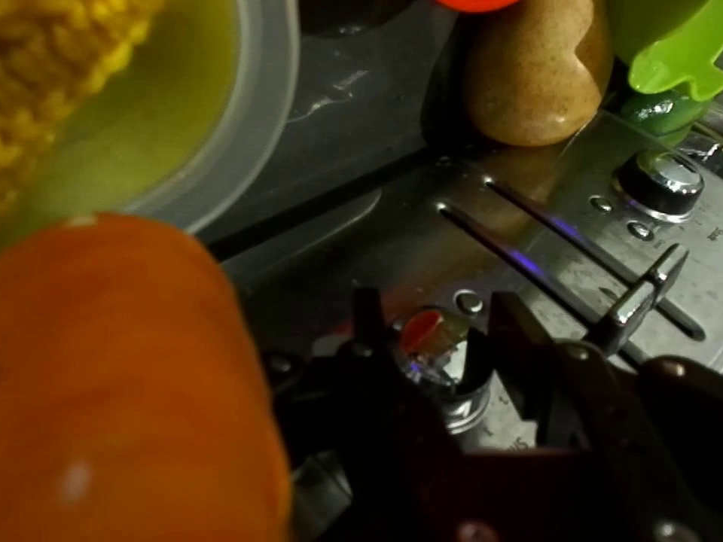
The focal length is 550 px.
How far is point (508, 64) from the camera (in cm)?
22.9
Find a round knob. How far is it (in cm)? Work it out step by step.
Pixel: (658, 179)
Edges: (626, 163), (695, 203)
Apparent size = √((695 - 626)² + (203 - 163)²) = 80 px
True size ≈ 3.3 cm
Depth = focal length × true size / apparent size = 550 × 3.3 / 80 = 22.7 cm
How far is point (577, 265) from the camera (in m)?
0.209
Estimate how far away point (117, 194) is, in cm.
10.6
